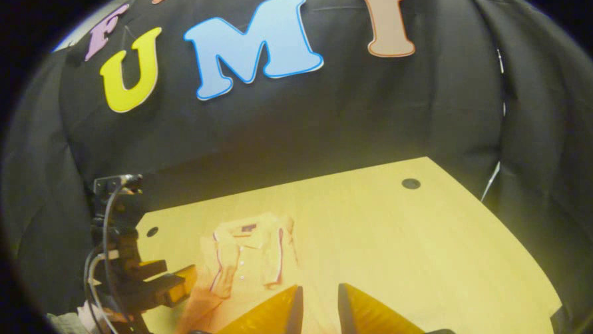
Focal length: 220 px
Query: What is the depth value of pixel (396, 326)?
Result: around 6.8 centimeters
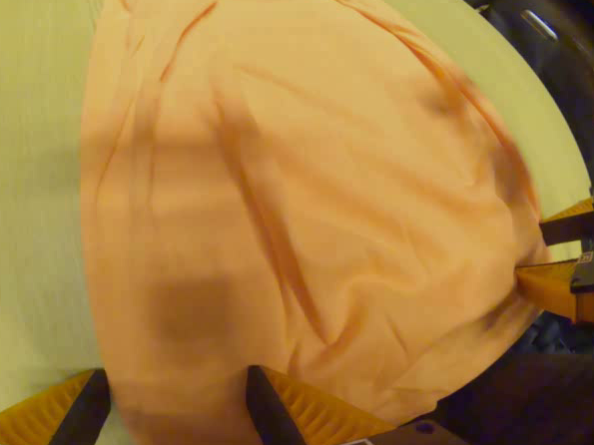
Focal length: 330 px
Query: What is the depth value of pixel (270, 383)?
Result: around 12.2 centimeters
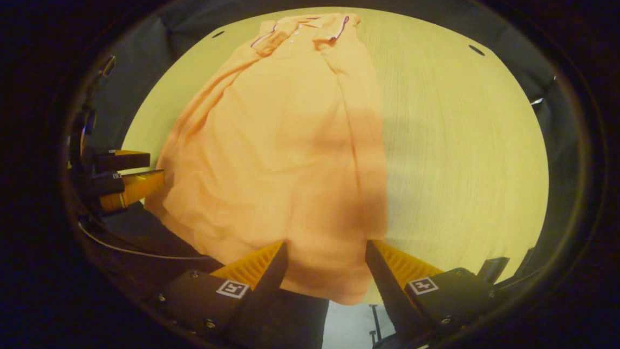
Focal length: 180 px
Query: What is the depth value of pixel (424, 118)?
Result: around 15.1 centimeters
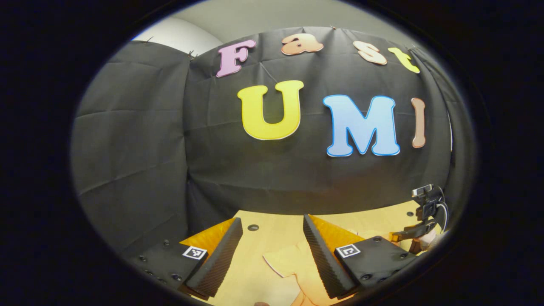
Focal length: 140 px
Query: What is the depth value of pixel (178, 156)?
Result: around 76.8 centimeters
